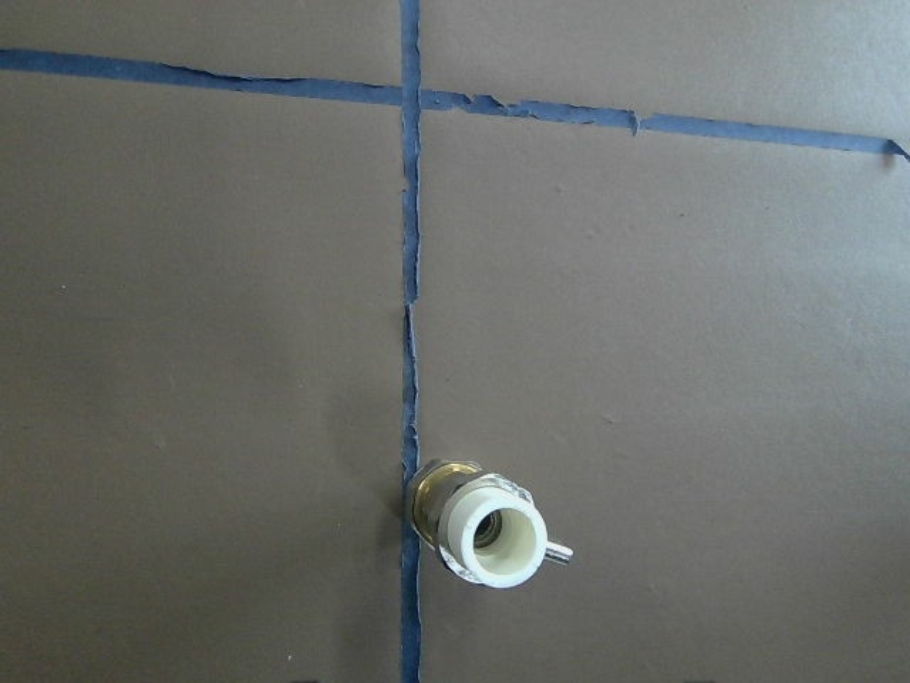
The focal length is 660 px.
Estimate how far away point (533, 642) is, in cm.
33.7
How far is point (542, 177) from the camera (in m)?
0.352
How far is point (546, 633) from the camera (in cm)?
33.9
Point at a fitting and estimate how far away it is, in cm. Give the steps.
Location: (504, 539)
Edge pixels: (442, 560), (524, 489)
Span in the image = √((524 − 442)² + (560 − 489)²) = 108 px
Real span ≈ 4.0 cm
Depth = focal length × real span ÷ span in the image = 660 × 4.0 ÷ 108 = 24.4 cm
